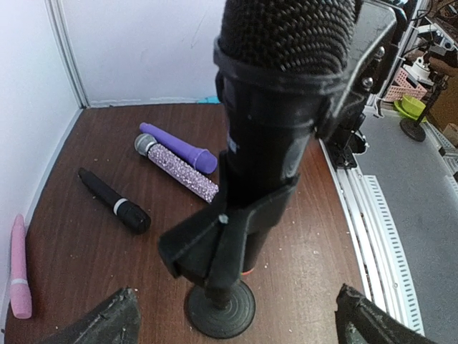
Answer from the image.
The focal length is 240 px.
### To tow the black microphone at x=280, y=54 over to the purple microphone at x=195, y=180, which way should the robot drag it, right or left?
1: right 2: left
2: left

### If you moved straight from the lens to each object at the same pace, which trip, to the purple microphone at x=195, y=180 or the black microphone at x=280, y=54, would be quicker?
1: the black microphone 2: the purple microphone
1: the black microphone

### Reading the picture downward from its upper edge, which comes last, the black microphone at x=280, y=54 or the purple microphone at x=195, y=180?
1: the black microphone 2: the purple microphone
2: the purple microphone

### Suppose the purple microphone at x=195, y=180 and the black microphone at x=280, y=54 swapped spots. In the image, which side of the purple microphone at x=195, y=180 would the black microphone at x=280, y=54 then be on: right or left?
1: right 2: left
2: left

